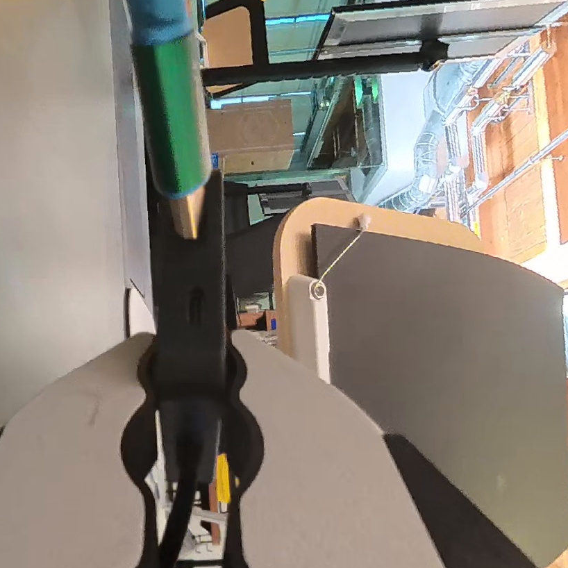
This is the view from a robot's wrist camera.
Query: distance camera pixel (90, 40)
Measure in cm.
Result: Pixel (90, 40) is at a depth of 35.4 cm.
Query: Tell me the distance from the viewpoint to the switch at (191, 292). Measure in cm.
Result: In this image, the depth of the switch at (191, 292) is roughly 11.1 cm.
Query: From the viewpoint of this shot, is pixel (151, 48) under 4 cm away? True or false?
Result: False.
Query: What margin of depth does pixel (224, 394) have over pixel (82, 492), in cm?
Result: Measured from the camera, pixel (224, 394) sits behind pixel (82, 492) by 3.1 cm.
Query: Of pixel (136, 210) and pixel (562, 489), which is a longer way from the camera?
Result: Comparing how far pixel (136, 210) and pixel (562, 489) are from the camera, the farther is pixel (562, 489).
